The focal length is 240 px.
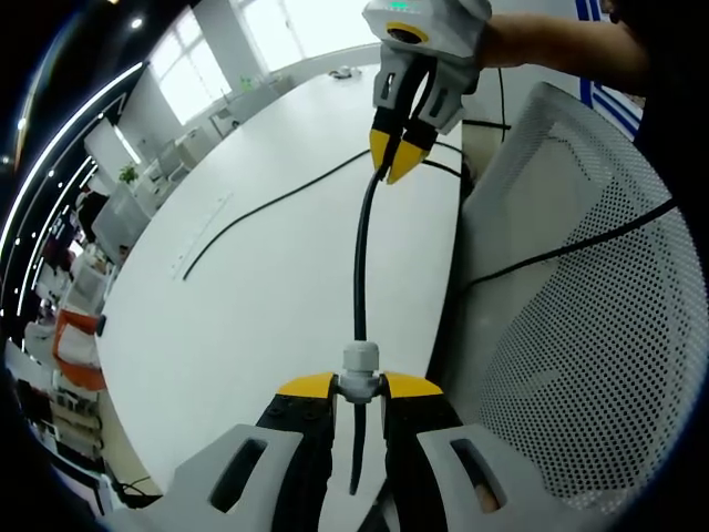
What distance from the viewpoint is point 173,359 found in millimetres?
319

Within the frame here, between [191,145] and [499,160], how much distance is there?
11.163 feet

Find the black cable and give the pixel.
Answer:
[362,255]

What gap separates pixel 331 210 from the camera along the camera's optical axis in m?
0.407

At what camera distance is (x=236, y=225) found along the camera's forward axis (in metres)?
0.469

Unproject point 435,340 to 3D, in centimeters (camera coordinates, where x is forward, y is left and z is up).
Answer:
(25.0, -9.0, -8.4)

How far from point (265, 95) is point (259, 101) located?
0.245 feet

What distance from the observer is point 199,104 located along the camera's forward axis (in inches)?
89.17

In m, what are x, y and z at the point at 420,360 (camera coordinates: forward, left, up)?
(0.239, -0.070, -0.103)

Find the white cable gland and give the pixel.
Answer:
[360, 366]

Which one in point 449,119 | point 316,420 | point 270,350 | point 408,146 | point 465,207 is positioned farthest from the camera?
point 465,207

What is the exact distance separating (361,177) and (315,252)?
0.608ft

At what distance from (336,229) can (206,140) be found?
333.0 cm

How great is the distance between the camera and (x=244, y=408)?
0.817 ft

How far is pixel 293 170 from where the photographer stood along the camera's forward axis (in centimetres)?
53.2

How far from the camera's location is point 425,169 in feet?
1.347

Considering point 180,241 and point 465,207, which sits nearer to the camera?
point 465,207

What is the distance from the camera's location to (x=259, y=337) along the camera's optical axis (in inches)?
11.98

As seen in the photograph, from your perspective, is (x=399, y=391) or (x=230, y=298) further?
(x=230, y=298)
